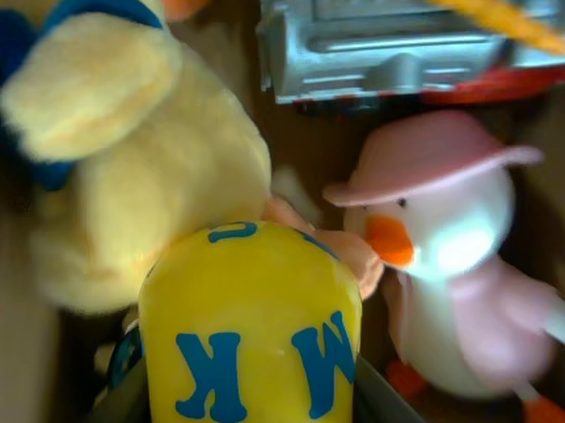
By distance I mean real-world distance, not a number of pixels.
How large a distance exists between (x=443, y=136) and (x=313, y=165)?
0.050 metres

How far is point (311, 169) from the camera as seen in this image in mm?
165

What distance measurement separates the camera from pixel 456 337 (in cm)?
14.3

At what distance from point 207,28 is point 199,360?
12.0 centimetres

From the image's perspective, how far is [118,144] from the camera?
0.091 metres

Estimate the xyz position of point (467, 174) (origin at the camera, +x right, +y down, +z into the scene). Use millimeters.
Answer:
(52, -10, 124)

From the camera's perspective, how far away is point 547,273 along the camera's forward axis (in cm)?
15.8

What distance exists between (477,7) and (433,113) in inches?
2.00

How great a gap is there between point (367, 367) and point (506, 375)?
0.299 ft

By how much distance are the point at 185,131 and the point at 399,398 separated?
0.069 metres

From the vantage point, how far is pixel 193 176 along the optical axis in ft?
0.323

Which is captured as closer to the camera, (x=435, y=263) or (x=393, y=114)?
(x=435, y=263)

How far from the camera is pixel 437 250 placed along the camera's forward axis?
0.130 meters

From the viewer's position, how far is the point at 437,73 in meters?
0.105

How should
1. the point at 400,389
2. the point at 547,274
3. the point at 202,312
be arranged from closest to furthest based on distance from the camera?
1. the point at 202,312
2. the point at 547,274
3. the point at 400,389

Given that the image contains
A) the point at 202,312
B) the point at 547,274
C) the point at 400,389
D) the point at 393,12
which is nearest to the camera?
the point at 202,312

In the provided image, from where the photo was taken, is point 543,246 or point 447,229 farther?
point 543,246

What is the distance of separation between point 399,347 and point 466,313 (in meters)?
0.036

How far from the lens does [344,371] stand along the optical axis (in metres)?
0.072

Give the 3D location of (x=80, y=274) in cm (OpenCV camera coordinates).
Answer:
(-4.9, 1.5, 10.1)

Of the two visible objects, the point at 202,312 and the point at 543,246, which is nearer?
the point at 202,312

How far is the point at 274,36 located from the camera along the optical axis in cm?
10.0

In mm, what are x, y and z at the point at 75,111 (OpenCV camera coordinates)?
(-36, -17, 72)
